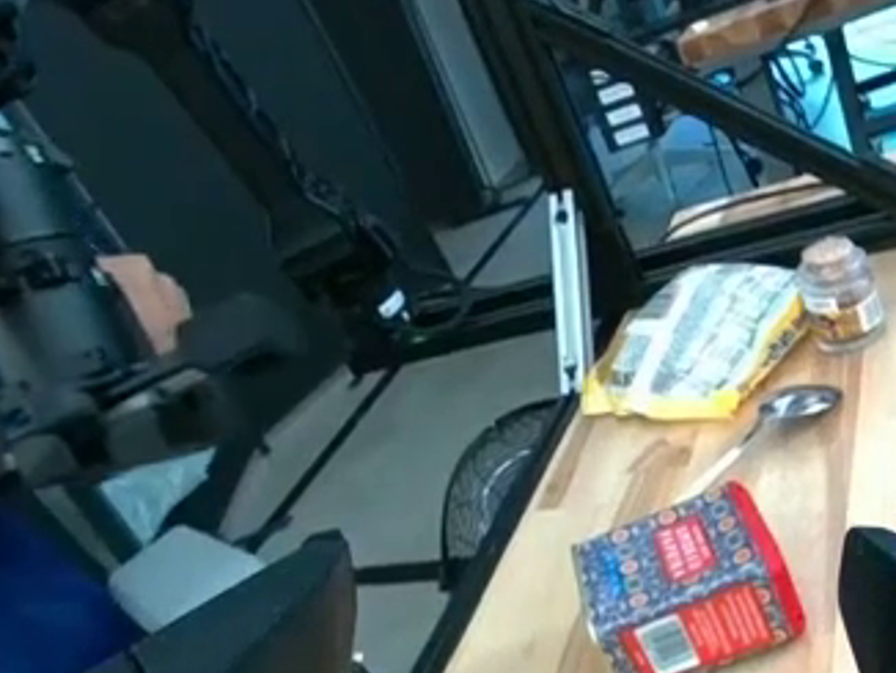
### Work out how long the small jar @ x=834, y=278 is. No need to be exact.
Roughly 65 mm.

### Could you tell me the width of the small jar @ x=834, y=278? No need to be exact.
Roughly 41 mm.

